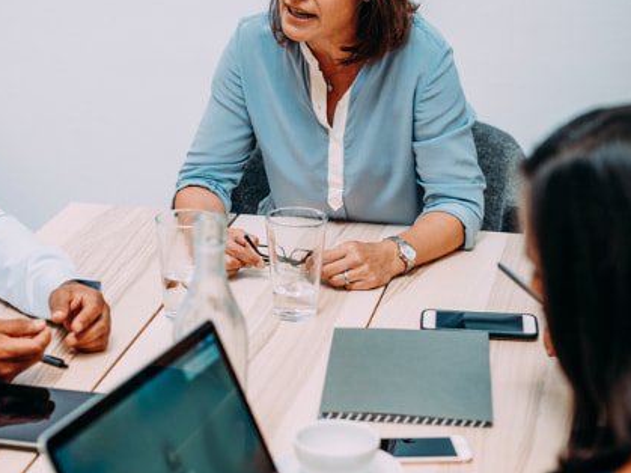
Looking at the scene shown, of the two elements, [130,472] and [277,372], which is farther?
[277,372]

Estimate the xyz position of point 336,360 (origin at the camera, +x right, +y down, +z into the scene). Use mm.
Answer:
(31, 186, 1545)

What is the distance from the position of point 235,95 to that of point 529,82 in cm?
108

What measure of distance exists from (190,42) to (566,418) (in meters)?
2.07

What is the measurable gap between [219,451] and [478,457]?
0.40 metres

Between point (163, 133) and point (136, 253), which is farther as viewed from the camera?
point (163, 133)

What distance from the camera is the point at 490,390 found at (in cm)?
148

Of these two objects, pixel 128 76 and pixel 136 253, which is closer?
pixel 136 253

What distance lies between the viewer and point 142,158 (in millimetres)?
3343

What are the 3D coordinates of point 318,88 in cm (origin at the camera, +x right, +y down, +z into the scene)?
(1, -33, 225)

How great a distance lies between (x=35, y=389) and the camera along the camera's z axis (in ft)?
4.71

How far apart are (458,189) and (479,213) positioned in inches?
2.8

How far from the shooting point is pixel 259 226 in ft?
6.97

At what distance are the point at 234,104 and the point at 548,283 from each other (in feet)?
4.81

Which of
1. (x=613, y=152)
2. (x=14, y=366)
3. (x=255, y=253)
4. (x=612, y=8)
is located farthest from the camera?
(x=612, y=8)

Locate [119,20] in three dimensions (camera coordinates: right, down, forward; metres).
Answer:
(-0.62, -0.68, 3.18)

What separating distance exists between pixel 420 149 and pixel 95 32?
1437 millimetres

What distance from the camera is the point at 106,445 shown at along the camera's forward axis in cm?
95

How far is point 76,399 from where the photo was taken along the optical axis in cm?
141

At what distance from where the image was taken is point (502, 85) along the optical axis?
304 cm

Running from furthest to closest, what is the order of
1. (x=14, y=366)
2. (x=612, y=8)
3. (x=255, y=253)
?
(x=612, y=8)
(x=255, y=253)
(x=14, y=366)

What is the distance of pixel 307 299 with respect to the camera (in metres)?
1.71

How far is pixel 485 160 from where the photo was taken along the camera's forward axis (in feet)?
7.78
